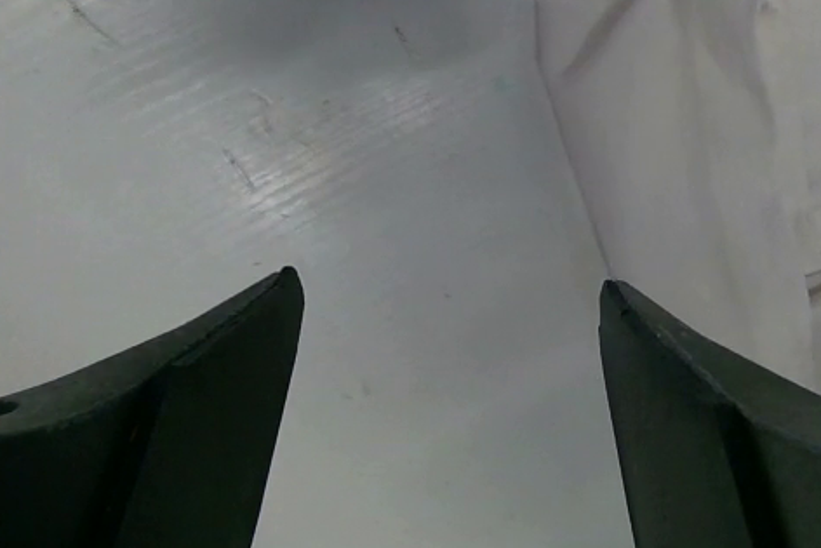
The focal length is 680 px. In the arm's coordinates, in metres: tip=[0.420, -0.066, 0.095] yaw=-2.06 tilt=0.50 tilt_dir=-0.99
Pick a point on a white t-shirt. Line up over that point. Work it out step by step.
White t-shirt: pixel (788, 77)
Going straight down, the gripper lands at: (397, 158)
Gap right in the picture ≈ 0.142 m
Gap up in the picture ≈ 0.019 m
Picture right, in the arm's axes = (cos(yaw), sin(yaw)) = (cos(-2.06), sin(-2.06)) = (-0.470, -0.883)
Picture up, in the arm's axes = (-sin(yaw), cos(yaw)) = (0.883, -0.470)
Move = gap right × picture right + gap up × picture up = 0.142 × (-0.470, -0.883) + 0.019 × (0.883, -0.470) = (-0.050, -0.134) m
Goal = tip + move = (0.420, -0.066) + (-0.050, -0.134) = (0.370, -0.200) m
Distance to move = √((-0.050)² + (-0.134)²) = 0.143 m
Lined up before moving (within 0.02 m)? 0.143 ≥ 0.02, so no
